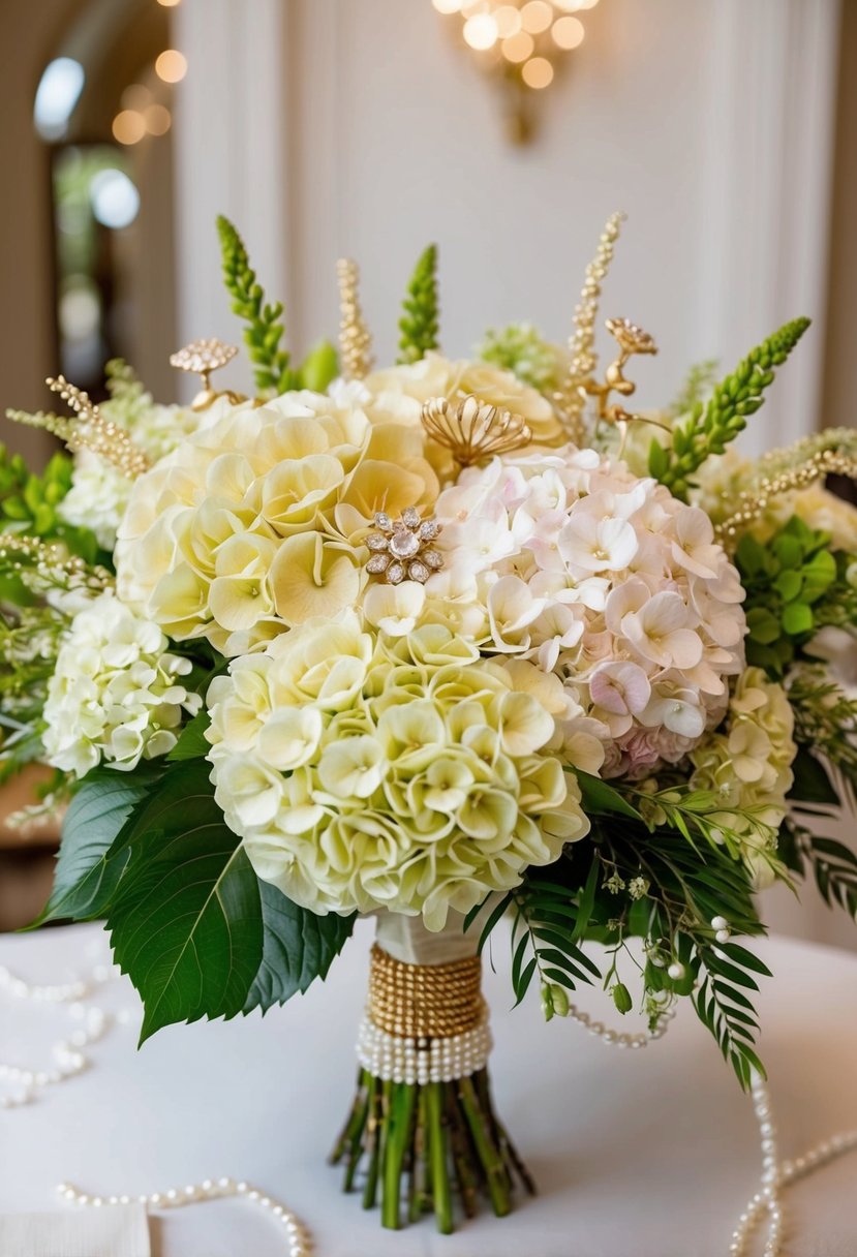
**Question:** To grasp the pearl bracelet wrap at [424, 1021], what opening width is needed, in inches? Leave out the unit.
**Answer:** 2.3

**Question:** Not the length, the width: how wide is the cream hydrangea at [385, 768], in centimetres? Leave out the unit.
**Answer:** 15.9

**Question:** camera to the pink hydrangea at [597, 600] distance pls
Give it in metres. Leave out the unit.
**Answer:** 0.771

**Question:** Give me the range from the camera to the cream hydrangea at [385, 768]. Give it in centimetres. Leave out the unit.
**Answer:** 72.3

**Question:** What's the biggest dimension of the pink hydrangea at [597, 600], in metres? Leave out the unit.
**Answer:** 0.151

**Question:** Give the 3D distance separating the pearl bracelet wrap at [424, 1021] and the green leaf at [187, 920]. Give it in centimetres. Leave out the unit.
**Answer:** 15.8

